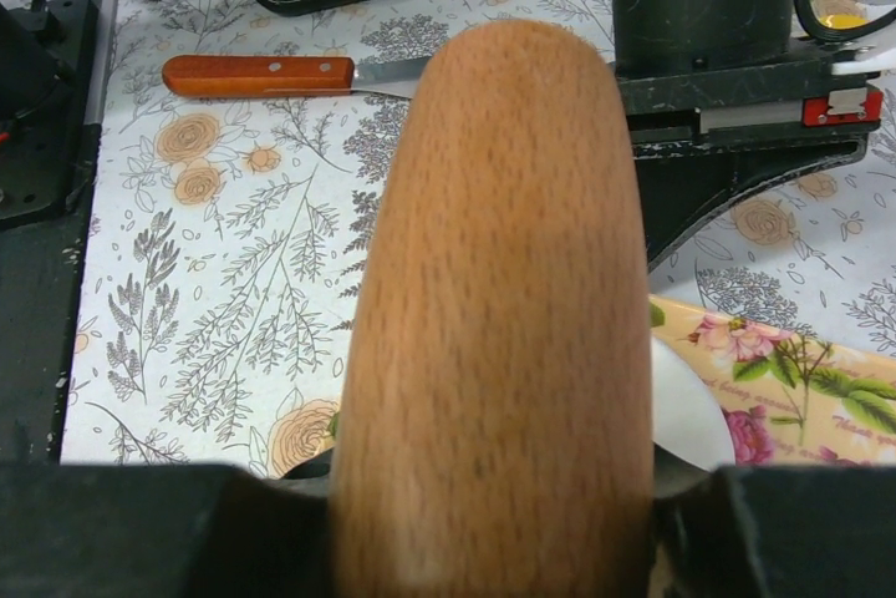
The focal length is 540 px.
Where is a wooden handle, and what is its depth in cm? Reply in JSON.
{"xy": [198, 75], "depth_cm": 32.3}
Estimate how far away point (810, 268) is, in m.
0.26
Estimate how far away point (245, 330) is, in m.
0.26
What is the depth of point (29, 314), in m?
0.27
